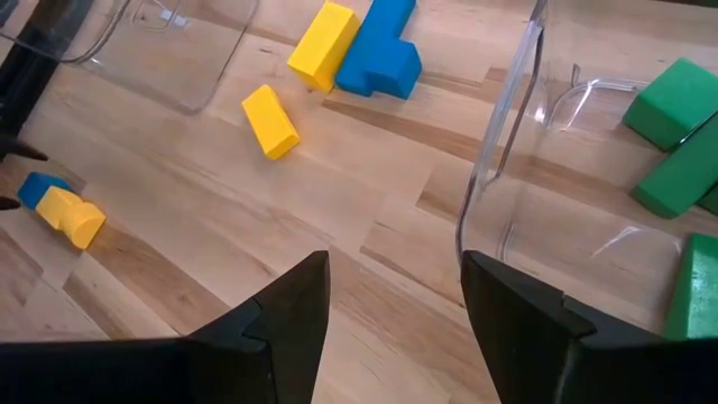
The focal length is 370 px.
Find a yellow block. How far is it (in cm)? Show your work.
Location: (318, 56)
Edge pixels: (304, 36), (345, 54)
Size in the image = √((345 - 304)² + (54 - 36)²) = 45 px
Actual size ≈ 3.5 cm
Distance = focal length · actual size / size in the image = 370 · 3.5 / 45 = 28.8 cm
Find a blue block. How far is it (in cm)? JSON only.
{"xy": [38, 181], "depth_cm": 37.8}
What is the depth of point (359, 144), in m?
0.284
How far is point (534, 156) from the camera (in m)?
0.236
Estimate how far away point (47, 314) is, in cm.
36.2
